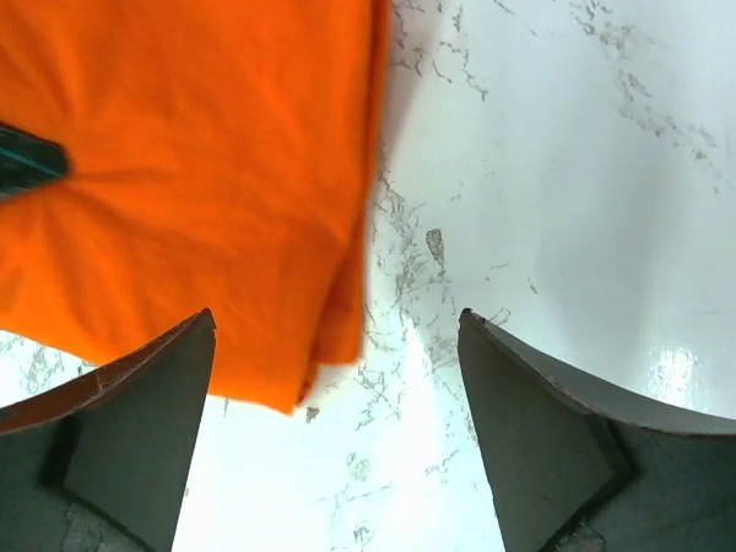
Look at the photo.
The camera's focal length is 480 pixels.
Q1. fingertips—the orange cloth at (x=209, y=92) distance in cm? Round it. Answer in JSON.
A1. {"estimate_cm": 13}

